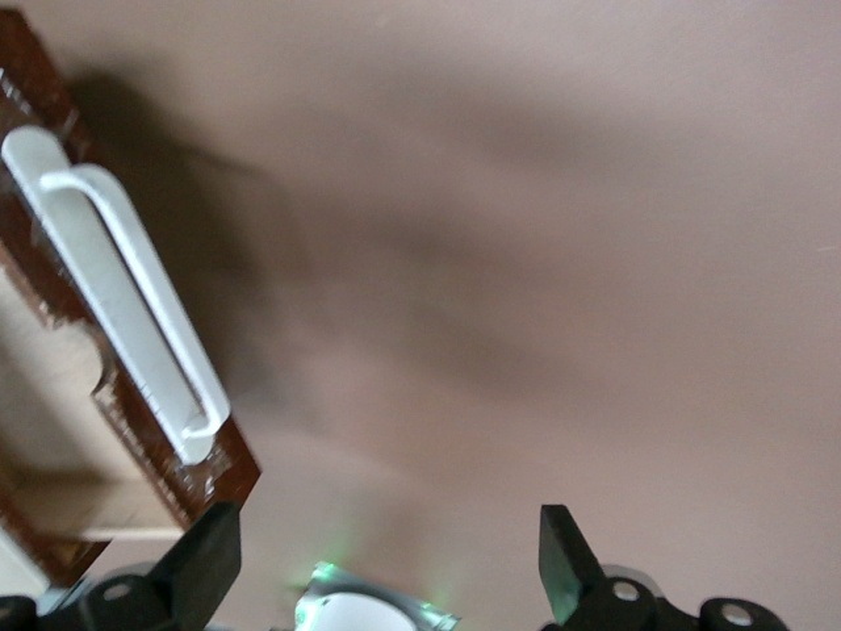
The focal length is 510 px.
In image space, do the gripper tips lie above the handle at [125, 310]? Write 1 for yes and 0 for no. 0
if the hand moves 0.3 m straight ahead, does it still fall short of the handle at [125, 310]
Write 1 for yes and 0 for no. 0
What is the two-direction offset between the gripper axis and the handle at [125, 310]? left by 0.167 m / up by 0.035 m
